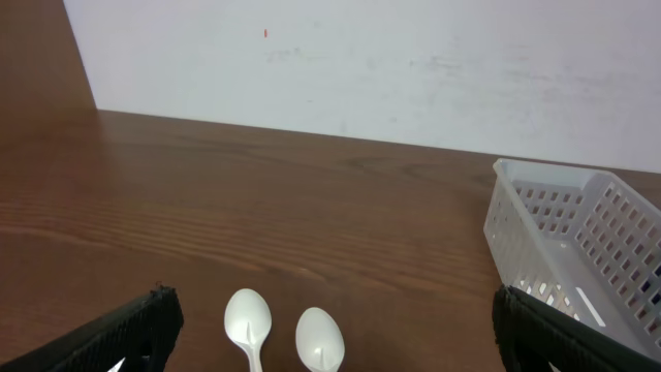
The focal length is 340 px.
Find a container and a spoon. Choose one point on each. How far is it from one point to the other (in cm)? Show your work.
Container: at (572, 226), depth ~ 39.5 cm
Spoon: at (246, 311), depth ~ 28.7 cm
Offset across the image ~ 36.4 cm
Depth offset = 39.5 - 28.7 = 10.8 cm
Total distance = sqrt(offset across the image**2 + depth offset**2) = sqrt(36.4**2 + 10.8**2) = 38.0 cm
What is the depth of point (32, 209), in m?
0.39
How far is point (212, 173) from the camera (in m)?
0.49
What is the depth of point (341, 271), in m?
0.34
